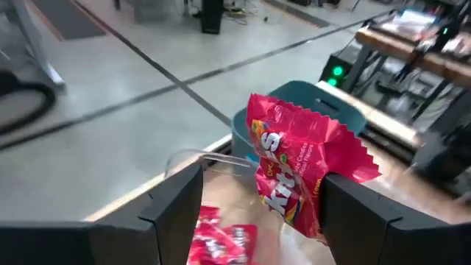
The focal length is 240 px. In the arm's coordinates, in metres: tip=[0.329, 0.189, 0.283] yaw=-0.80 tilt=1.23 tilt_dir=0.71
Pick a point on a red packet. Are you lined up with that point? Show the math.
Red packet: at (299, 171)
Spot straight below the gripper: (259, 176)
Error right in the picture ≈ 0.011 m
Error up in the picture ≈ -0.011 m (measured in the arm's xy plane; from this camera angle, the point appears above the landing spot)
Picture right, in the arm's axes = (cos(yaw), sin(yaw)) = (cos(-0.80), sin(-0.80)) = (0.697, -0.717)
Picture up, in the arm's axes = (-sin(yaw), cos(yaw)) = (0.717, 0.697)
Move = error right × picture right + error up × picture up = 0.011 × (0.697, -0.717) + (-0.011) × (0.717, 0.697) = (0.000, -0.016) m
Target = tip + move = (0.329, 0.189) + (0.000, -0.016) = (0.329, 0.173) m
Length of the move = √(0.000² + (-0.016)²) = 0.016 m
Lined up (within 0.02 m)? 0.016 < 0.02, so yes
